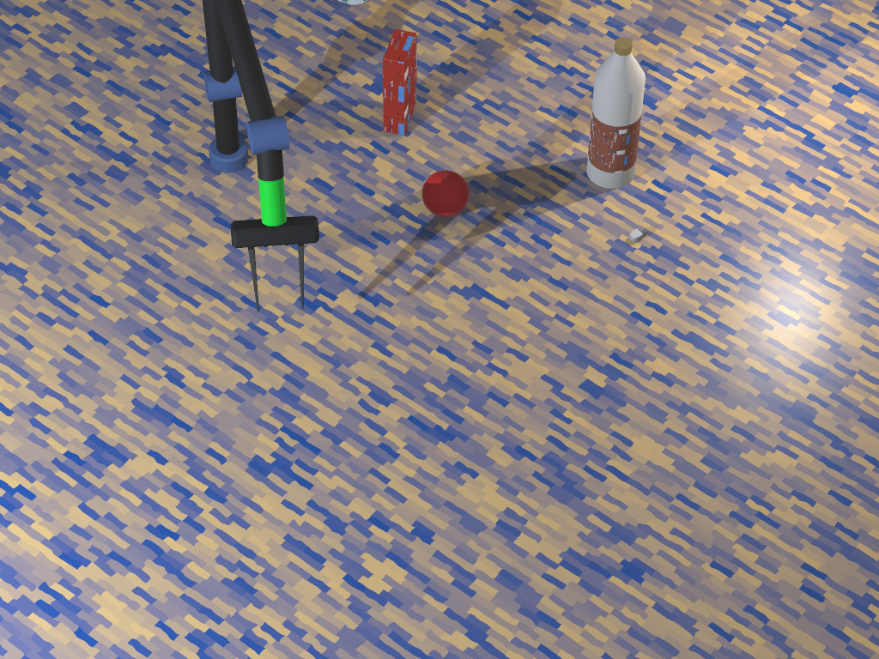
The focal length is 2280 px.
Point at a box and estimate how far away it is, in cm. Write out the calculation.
Pixel: (399, 81)
Edge pixels: (398, 134), (400, 30)
Size in the image = √((400 - 398)² + (134 - 30)²) = 104 px
Physical size ≈ 19.7 cm
Distance from the camera = focal length · physical size / size in the image = 2280 · 19.7 / 104 = 431.9 cm
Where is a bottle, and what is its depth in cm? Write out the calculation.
Pixel: (615, 117)
Edge pixels: (591, 110), (641, 115)
Size in the image = √((641 - 591)² + (115 - 110)²) = 50 px
Physical size ≈ 8.7 cm
Distance from the camera = focal length · physical size / size in the image = 2280 · 8.7 / 50 = 396.7 cm
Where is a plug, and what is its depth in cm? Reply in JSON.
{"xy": [638, 234], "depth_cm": 400.8}
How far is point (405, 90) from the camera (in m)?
4.099
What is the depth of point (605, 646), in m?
3.465
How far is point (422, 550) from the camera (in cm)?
357.7
